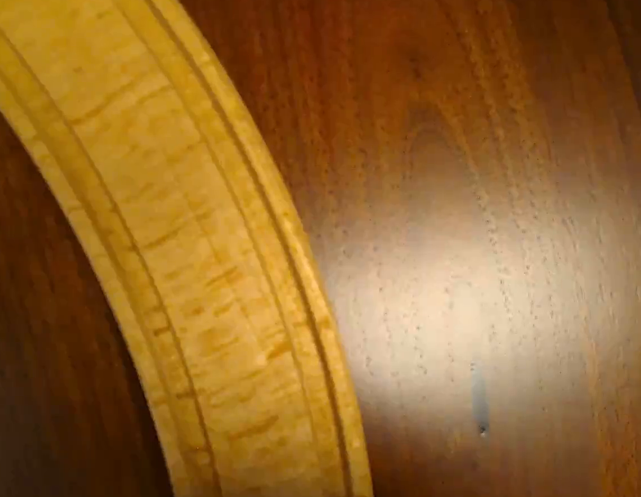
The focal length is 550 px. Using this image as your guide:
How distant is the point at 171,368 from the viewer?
3.93 inches

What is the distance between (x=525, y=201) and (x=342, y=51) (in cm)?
5.0

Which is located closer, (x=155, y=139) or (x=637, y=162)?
(x=155, y=139)

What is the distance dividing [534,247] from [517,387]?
0.101 ft

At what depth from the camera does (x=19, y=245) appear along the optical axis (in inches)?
4.39

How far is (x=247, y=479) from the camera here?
10.0 cm

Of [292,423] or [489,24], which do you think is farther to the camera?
[489,24]

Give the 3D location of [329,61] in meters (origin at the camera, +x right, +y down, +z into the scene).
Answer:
(0.002, -0.039, 0.120)

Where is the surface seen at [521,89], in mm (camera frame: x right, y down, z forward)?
(43, -35, 123)

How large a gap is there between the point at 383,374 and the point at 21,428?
8.1 cm

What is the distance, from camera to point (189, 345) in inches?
3.93

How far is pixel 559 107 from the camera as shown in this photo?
0.406 feet

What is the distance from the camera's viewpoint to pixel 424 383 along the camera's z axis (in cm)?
11.7

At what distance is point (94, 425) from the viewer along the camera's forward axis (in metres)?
0.110

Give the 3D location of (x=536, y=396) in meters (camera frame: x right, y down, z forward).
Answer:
(0.049, 0.032, 0.119)

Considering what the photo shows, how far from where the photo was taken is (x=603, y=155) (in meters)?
0.124

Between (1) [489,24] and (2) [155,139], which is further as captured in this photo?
(1) [489,24]

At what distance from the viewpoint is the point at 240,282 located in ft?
0.331

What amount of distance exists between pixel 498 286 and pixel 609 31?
0.208ft

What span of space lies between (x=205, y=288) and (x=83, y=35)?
5.2cm
